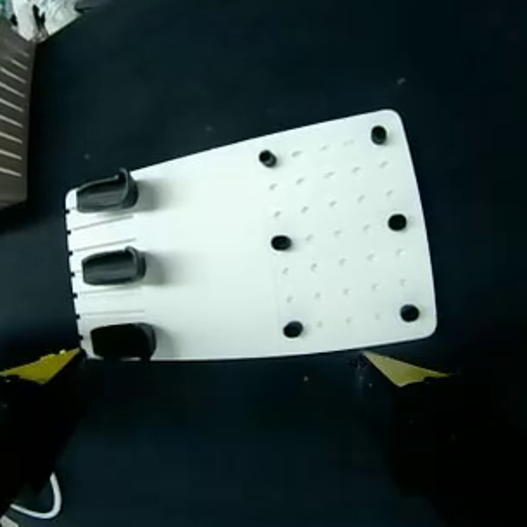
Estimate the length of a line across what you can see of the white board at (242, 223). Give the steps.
Real size ≈ 15.8 cm
Endpoints: (230, 146), (265, 356)
Size in pixels = √((265 - 230)² + (356 - 146)²) = 213 px
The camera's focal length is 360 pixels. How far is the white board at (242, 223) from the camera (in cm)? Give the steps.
Depth = focal length · real size / size in pixels = 360 · 15.8 / 213 = 26.7 cm
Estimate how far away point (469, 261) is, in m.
0.209
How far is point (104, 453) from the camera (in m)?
0.307
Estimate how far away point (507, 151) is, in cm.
20.1
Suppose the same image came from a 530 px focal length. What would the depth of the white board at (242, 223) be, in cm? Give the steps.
Depth = focal length · real size / size in pixels = 530 · 15.8 / 213 = 39.3 cm
